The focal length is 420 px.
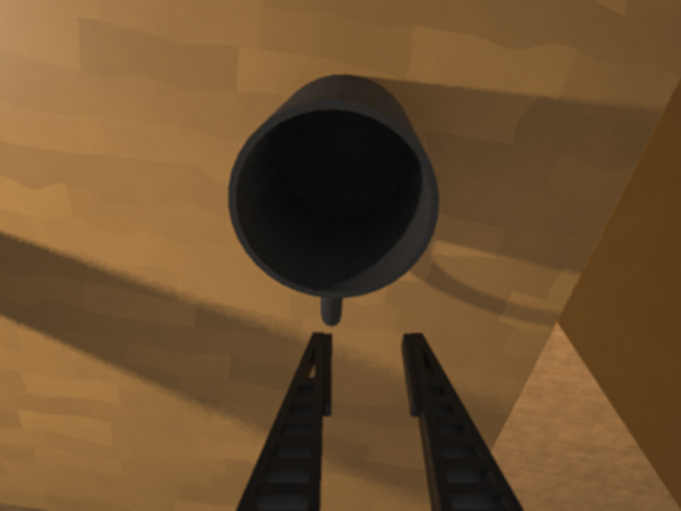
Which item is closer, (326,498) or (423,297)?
(423,297)

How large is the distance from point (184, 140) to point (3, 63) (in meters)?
0.10

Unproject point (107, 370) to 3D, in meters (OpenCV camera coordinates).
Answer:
(-0.180, 0.089, 0.327)

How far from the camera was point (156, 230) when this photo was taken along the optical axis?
0.27 metres

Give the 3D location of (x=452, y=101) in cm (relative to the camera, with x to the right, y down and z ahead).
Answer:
(5.9, -8.1, 22.3)

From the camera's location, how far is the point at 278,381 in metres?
0.32

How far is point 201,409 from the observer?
34.2 centimetres

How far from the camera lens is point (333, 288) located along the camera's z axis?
180 millimetres

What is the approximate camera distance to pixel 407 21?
0.21m

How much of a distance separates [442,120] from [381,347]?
0.526 feet

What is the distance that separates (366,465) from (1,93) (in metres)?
0.36

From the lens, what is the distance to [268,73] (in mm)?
221

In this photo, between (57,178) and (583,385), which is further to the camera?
(583,385)

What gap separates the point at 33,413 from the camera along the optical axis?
0.35 metres

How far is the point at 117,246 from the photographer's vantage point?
274 mm

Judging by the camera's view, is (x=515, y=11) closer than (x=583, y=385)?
Yes

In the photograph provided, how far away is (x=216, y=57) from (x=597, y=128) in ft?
0.67
